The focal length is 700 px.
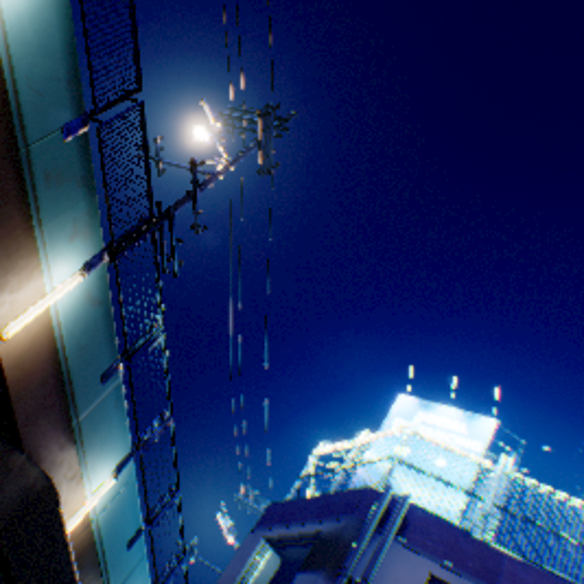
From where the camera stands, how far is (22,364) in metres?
10.9

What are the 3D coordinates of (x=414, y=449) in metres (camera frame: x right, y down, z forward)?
(2.99, 4.07, 20.91)

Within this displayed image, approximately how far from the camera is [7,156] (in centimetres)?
908

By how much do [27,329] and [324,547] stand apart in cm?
919

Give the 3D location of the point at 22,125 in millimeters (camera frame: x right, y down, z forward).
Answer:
(-3810, -2334, 9136)

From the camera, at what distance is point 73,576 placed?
12.8m

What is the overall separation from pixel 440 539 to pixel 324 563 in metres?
2.61

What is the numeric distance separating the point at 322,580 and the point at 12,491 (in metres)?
7.54

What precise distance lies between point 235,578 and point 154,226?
30.2 ft

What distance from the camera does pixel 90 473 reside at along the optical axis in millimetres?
13793

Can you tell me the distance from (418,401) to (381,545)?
6.64m

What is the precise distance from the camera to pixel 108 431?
13.9 meters

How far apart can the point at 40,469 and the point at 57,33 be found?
6986mm

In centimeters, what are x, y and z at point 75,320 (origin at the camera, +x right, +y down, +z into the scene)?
(-377, 48, 1172)

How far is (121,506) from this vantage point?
15.4 meters

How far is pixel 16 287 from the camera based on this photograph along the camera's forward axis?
1016 cm

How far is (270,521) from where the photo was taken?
1964cm

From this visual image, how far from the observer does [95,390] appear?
42.6 ft
